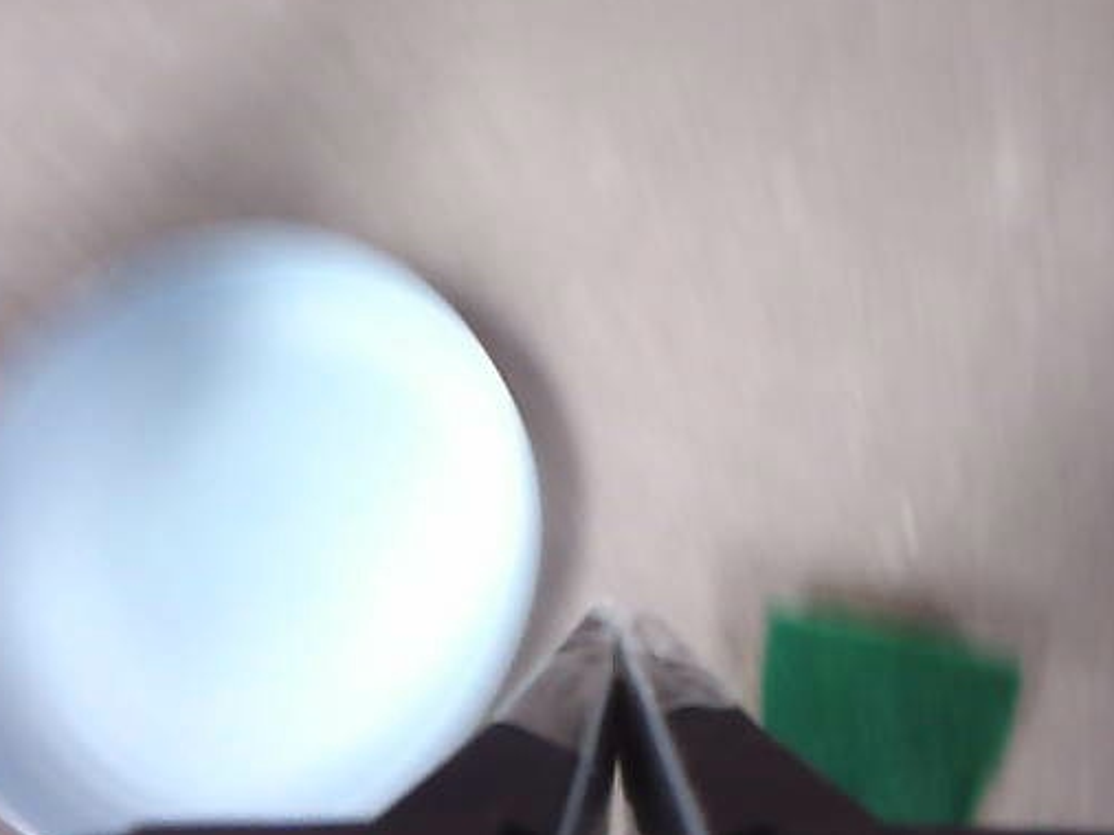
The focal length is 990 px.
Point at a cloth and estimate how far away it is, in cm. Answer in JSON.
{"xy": [888, 708], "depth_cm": 25.7}
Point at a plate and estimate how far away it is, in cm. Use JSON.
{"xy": [227, 530], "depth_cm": 33.4}
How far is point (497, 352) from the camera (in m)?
0.351
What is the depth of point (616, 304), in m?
0.352
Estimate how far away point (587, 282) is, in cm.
35.6
